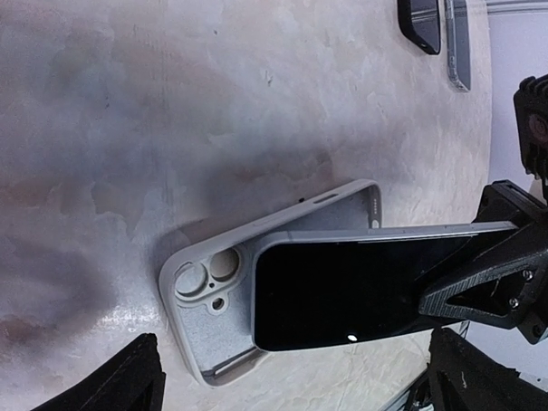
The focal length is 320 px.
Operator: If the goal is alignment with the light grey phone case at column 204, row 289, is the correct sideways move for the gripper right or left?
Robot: left
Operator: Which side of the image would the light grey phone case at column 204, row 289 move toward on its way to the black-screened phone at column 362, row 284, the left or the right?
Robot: right
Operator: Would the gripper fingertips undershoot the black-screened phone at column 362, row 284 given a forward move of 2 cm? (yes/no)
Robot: yes
